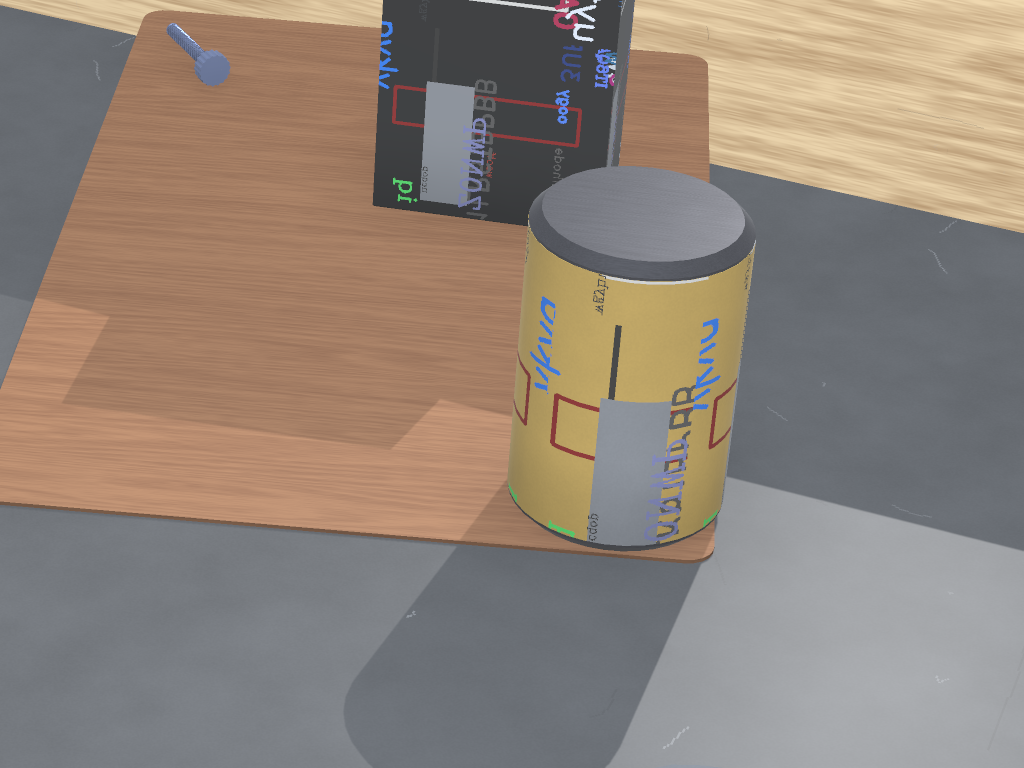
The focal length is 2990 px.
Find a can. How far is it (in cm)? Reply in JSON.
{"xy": [629, 356], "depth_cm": 95.3}
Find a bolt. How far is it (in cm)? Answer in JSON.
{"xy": [206, 61], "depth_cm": 127.2}
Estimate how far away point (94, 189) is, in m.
1.192
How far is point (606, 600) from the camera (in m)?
0.974
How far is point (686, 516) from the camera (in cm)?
99.3
